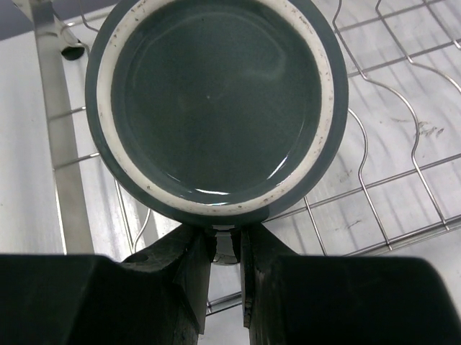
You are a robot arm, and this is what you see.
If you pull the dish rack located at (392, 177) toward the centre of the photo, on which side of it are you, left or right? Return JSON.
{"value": "left"}

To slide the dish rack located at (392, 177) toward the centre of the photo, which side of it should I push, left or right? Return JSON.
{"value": "right"}

